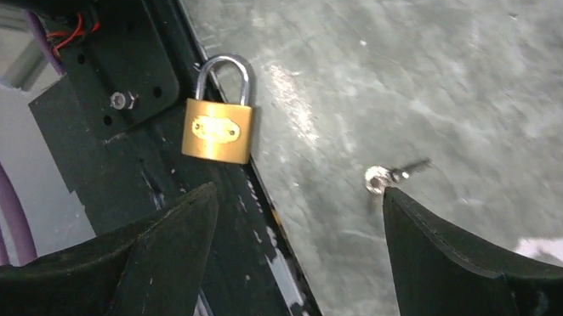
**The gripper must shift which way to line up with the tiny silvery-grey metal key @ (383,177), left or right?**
Should be right.

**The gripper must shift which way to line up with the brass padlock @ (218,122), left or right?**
Should be left.

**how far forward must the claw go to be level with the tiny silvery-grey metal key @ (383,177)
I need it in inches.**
Something like 1.1 inches.

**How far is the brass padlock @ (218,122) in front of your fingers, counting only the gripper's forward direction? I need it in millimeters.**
55 millimeters ahead.

